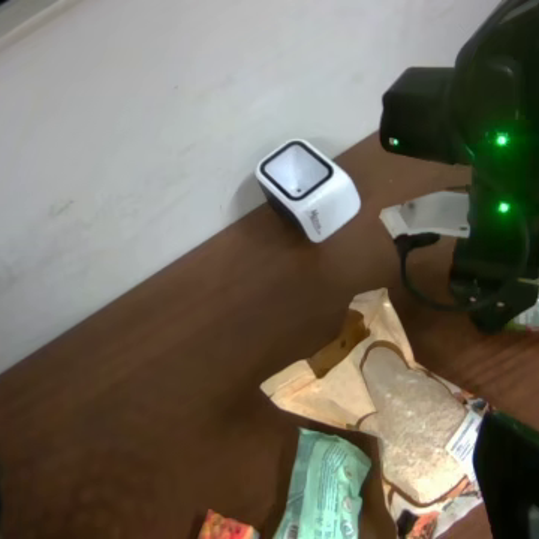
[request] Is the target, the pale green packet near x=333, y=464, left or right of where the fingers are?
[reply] right
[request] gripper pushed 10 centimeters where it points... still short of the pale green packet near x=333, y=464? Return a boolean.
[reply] true
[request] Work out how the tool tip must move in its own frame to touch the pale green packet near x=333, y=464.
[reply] right 8.1 centimeters / down 26.2 centimeters / forward 23.1 centimeters
